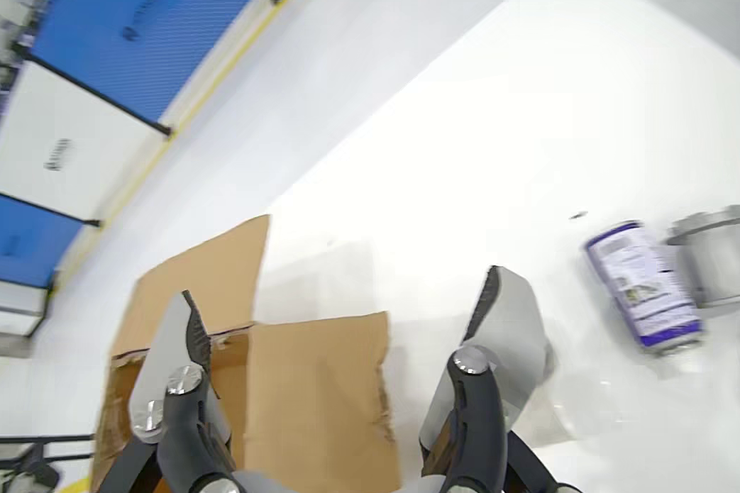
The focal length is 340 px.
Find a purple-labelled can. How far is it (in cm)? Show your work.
Position in the image: (644, 287)
Edges: (611, 229), (681, 350)
Apparent span = √((681 - 611)² + (350 - 229)²) = 140 px
Physical span ≈ 9.5 cm
Depth = focal length × physical span / apparent span = 340 × 9.5 / 140 = 23.1 cm
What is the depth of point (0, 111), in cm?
239.1
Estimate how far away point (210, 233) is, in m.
2.13
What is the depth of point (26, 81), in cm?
229.1
